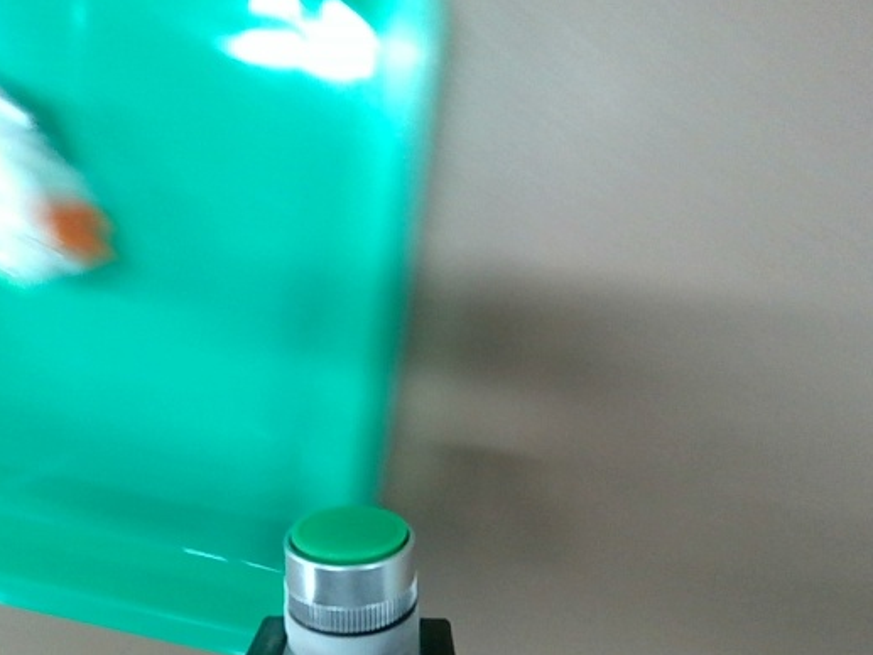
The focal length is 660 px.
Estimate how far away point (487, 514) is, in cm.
26.0
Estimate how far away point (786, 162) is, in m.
0.20
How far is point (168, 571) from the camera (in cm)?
29.6
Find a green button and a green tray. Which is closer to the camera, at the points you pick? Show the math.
Green button: at (350, 535), depth ≈ 13.5 cm
Green tray: at (98, 444), depth ≈ 28.0 cm
Depths: 13.5 < 28.0
Closer to the camera: green button
